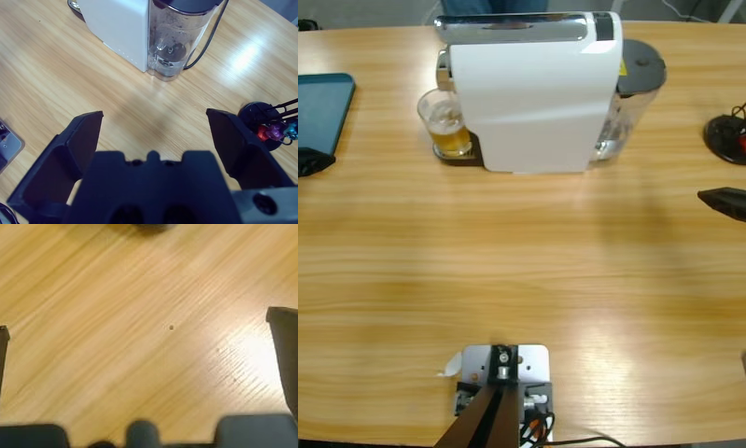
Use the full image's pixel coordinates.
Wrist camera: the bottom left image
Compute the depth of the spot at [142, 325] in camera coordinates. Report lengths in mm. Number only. 292
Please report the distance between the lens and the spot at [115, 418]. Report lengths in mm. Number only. 275
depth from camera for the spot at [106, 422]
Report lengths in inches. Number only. 10.8
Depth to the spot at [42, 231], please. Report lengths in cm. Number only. 30.3
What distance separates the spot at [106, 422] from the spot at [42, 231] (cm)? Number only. 17.8
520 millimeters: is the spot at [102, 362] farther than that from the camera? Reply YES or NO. NO
